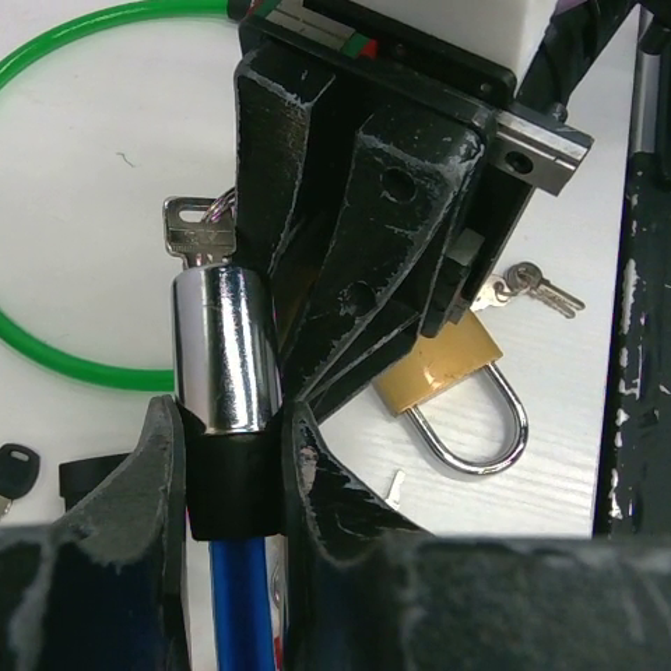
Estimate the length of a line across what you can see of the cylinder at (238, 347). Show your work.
Physical size ≈ 2.3 cm
Endpoints: (174, 353), (276, 345)
Size in pixels = sqrt((276 - 174)^2 + (353 - 345)^2) = 102 px
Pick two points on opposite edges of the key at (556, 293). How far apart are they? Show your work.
Physical size ≈ 4.7 cm
Endpoints: (507, 269), (585, 308)
Size in pixels = sqrt((585 - 507)^2 + (308 - 269)^2) = 87 px
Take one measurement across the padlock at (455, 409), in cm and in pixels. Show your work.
Physical size ≈ 5.6 cm
Endpoints: (420, 435), (503, 375)
Size in pixels = sqrt((503 - 420)^2 + (435 - 375)^2) = 102 px
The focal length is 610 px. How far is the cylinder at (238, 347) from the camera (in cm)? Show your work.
Distance from the camera = focal length * physical size / size in pixels = 610 * 2.3 / 102 = 13.8 cm
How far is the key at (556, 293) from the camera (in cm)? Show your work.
Distance from the camera = focal length * physical size / size in pixels = 610 * 4.7 / 87 = 33.0 cm
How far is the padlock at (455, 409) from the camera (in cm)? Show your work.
Distance from the camera = focal length * physical size / size in pixels = 610 * 5.6 / 102 = 33.5 cm
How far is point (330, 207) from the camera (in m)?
0.152
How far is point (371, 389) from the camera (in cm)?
32.9
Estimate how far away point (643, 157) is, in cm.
36.9
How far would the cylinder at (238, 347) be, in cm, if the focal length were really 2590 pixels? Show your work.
Distance from the camera = focal length * physical size / size in pixels = 2590 * 2.3 / 102 = 58.4 cm
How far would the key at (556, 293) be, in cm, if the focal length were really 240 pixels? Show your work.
Distance from the camera = focal length * physical size / size in pixels = 240 * 4.7 / 87 = 13.0 cm
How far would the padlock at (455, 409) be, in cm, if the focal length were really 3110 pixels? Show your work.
Distance from the camera = focal length * physical size / size in pixels = 3110 * 5.6 / 102 = 170.7 cm
